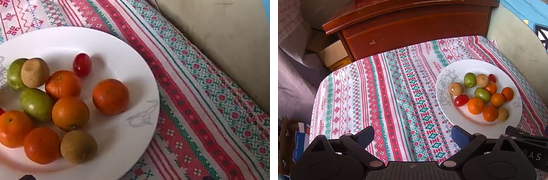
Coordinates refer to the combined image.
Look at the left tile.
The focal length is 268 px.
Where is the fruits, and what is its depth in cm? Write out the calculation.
Position in the image: (47, 108)
Endpoints: (33, 118), (39, 89)
Apparent span = sqrt((39 - 33)**2 + (118 - 89)**2) = 30 px
Physical span ~ 2.6 cm
Depth = focal length * physical span / apparent span = 268 * 2.6 / 30 = 23.2 cm
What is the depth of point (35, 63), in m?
0.22
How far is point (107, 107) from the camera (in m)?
0.23
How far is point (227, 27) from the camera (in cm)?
26.8
